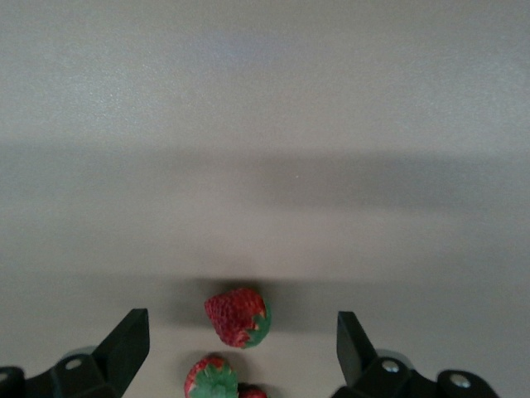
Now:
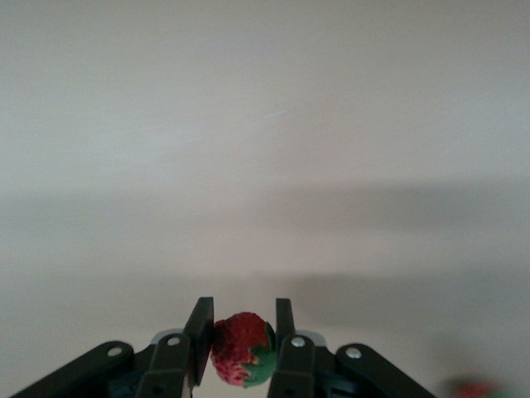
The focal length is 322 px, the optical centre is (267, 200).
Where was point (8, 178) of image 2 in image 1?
out of view
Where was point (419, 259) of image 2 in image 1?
[136, 225]
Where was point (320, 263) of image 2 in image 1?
[23, 225]
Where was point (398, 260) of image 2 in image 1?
[113, 226]
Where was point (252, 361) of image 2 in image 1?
moved
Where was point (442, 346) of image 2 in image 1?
[171, 324]
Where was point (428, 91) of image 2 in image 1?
[131, 14]
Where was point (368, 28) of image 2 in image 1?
out of view
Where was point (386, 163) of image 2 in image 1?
[87, 106]
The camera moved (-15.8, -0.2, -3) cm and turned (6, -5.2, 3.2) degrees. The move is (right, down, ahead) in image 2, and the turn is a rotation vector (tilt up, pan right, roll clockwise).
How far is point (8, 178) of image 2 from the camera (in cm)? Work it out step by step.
In image 1: out of view, so can't triangulate
Depth by eye ≈ 23.1 cm
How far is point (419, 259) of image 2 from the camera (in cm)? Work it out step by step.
In image 1: (136, 225)
Lens distortion: small
Corrected for the turn = (136, 225) rotated by (-6, 5.2, -3.2) degrees = (170, 264)
Disparity in x = 170 − 419 = -249 px
Pixels from centre = 170 − 267 = -97 px
Depth = (focal length × move right − pixels from centre × move ahead) ÷ disparity = (322 × (-15.8) − (-97) × (-3)) ÷ (-249) = (-5087.6 − 291) ÷ (-249) = -5378.6 ÷ (-249) = 21.6 cm
